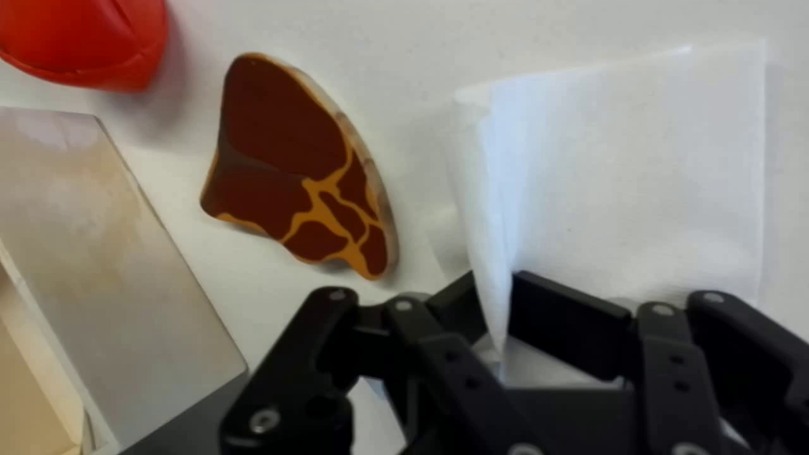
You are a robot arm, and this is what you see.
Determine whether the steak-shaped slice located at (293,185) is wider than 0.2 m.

No.

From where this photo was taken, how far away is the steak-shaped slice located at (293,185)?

The steak-shaped slice located at (293,185) sits about 6.5 in away.

